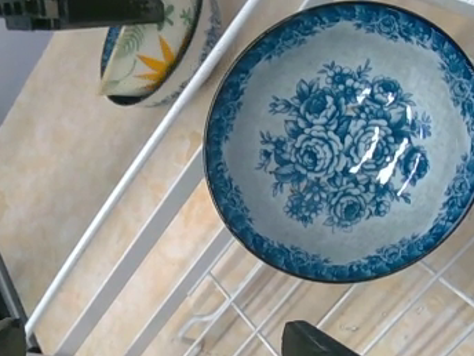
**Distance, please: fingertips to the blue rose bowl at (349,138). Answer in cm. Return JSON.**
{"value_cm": 17.1}

